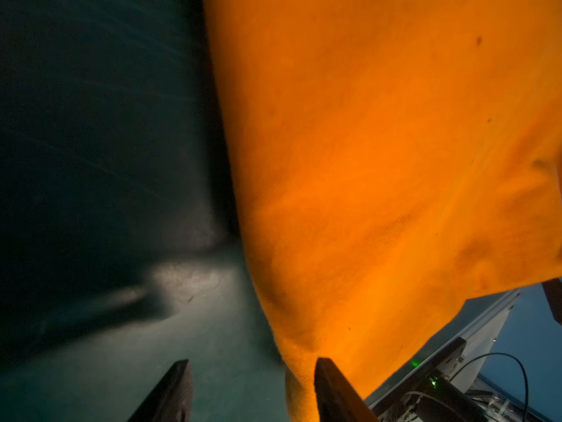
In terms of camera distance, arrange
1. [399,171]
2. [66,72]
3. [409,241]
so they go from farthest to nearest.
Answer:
[409,241] > [399,171] > [66,72]

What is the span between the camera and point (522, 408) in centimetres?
54.4

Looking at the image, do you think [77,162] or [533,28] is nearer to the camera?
[77,162]

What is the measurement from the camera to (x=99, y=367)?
9.0 cm

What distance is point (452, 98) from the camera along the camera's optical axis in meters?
0.113

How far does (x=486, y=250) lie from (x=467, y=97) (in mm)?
161

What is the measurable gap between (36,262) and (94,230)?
19 mm

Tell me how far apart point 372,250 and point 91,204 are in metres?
0.119

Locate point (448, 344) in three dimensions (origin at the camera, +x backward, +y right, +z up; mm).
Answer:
(-370, 244, -185)

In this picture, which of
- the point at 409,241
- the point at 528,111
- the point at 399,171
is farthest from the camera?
the point at 528,111

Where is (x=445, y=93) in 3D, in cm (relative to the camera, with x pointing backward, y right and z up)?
(-10.9, 6.8, 4.6)

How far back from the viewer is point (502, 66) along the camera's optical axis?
121 millimetres

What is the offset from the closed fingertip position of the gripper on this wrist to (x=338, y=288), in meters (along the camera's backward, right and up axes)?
(-0.024, 0.037, 0.018)

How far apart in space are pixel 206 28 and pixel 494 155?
0.627 ft

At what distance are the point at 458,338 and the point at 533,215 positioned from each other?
25.3 centimetres

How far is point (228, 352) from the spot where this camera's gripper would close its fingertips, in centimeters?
4.7

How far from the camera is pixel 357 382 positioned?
17.9cm

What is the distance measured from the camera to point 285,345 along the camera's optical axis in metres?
0.112

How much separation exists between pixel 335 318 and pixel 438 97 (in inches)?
4.07

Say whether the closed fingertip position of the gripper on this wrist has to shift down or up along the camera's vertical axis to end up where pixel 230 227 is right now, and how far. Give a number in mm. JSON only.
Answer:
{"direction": "up", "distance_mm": 47}

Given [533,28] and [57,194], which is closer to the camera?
[57,194]

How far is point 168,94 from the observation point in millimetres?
75

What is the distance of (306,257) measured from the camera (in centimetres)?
10.4

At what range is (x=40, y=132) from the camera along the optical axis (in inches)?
2.36

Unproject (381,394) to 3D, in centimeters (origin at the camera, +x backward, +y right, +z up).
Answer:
(-29.9, 12.3, -21.2)

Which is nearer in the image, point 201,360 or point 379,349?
point 201,360

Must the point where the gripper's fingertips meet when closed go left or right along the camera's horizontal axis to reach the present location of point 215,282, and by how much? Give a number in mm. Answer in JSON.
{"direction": "left", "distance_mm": 21}
